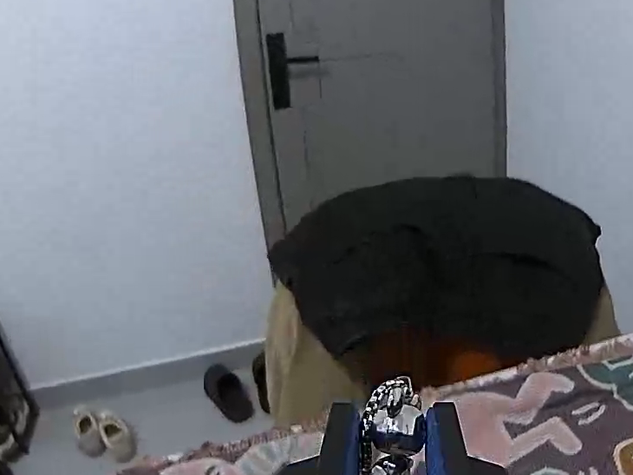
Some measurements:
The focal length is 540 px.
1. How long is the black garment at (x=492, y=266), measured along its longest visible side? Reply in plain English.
49.0 cm or so.
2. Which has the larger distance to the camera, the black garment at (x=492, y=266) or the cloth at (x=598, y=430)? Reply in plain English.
Farther: the black garment
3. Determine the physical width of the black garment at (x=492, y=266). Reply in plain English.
Just about 24.1 cm.
